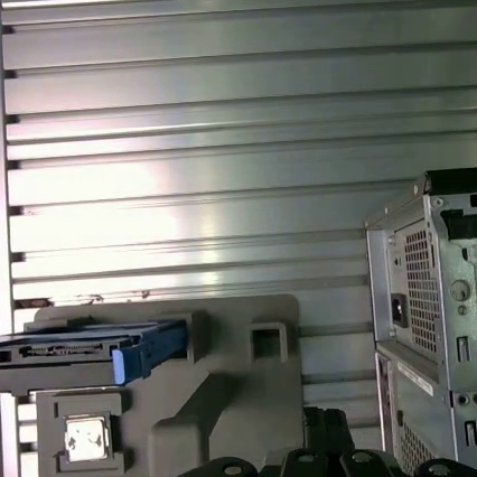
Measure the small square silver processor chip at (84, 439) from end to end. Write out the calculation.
True size ≈ 3.4 cm
Edge pixels: (65, 439), (109, 439)
Apparent size = 109 - 65 = 44 px
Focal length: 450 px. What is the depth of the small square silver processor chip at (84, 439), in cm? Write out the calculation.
Distance = focal length × true size / apparent size = 450 × 3.4 / 44 = 34.8 cm
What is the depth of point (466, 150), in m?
0.379
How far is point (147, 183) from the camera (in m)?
0.377
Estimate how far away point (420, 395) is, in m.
0.249
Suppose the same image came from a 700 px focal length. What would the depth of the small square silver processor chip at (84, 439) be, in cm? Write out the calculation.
Distance = focal length × true size / apparent size = 700 × 3.4 / 44 = 54.1 cm
